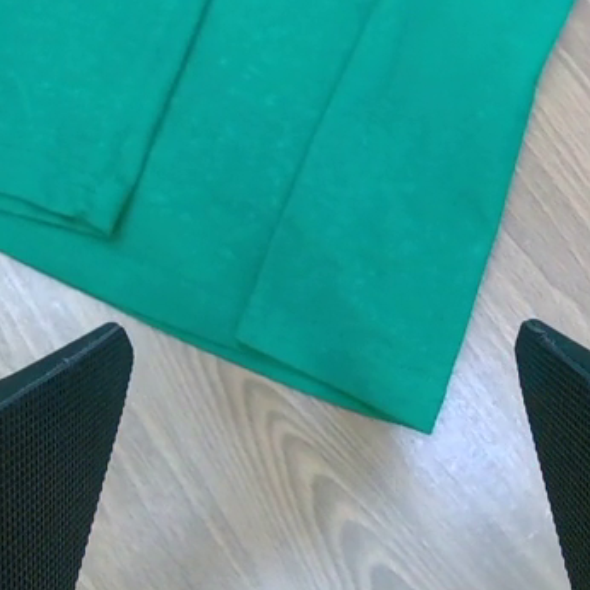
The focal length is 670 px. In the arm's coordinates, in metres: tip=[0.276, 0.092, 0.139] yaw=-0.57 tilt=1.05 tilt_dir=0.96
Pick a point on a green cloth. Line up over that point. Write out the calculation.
Green cloth: at (214, 75)
Spot straight below the gripper: (314, 351)
Gap right in the picture: about -0.043 m
Gap up in the picture: about 0.117 m
Picture right, in the arm's axes = (cos(yaw), sin(yaw)) = (cos(-0.57), sin(-0.57)) = (0.842, -0.540)
Picture up, in the arm's axes = (-sin(yaw), cos(yaw)) = (0.540, 0.842)
Move = gap right * picture right + gap up * picture up = -0.043 * (0.842, -0.540) + 0.117 * (0.540, 0.842) = (0.027, 0.122) m
Target = tip + move = (0.276, 0.092) + (0.027, 0.122) = (0.303, 0.214) m
Length of the move = sqrt(0.027^2 + 0.122^2) = 0.125 m
Already lined up (within 0.02 m)? 0.125 >= 0.02, so no
